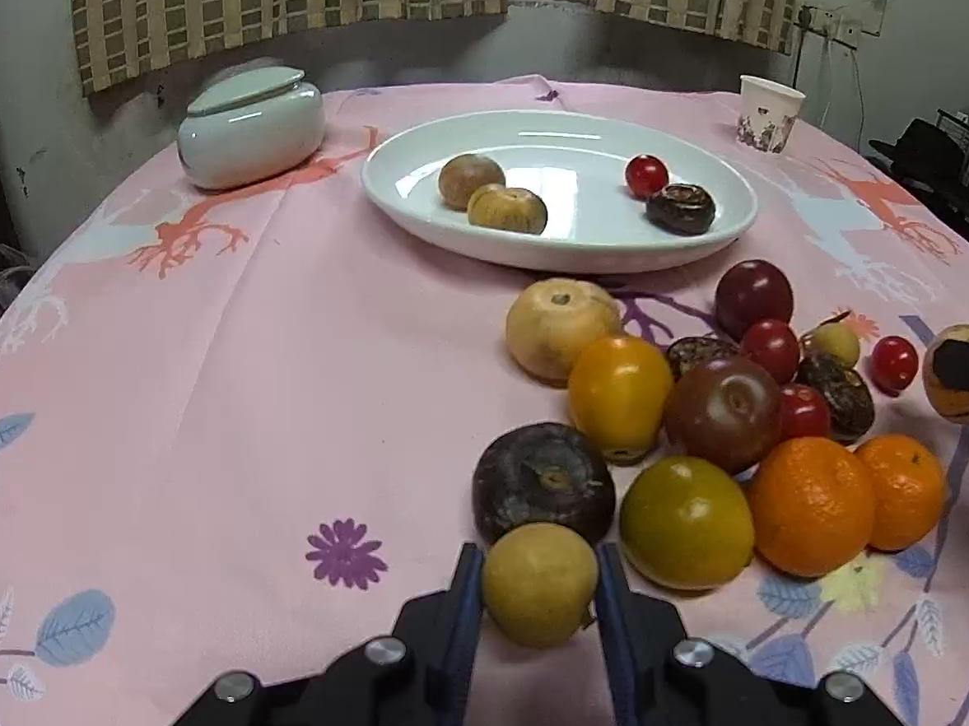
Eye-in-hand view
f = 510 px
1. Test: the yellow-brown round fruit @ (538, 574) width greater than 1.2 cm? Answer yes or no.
Yes.
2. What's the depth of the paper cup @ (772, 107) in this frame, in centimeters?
39.6 cm.
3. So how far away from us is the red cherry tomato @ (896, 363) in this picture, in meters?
0.211 m.
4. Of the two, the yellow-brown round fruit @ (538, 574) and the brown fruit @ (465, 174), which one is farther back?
The brown fruit.
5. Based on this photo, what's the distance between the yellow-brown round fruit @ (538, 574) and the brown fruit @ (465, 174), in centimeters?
25.1 cm.
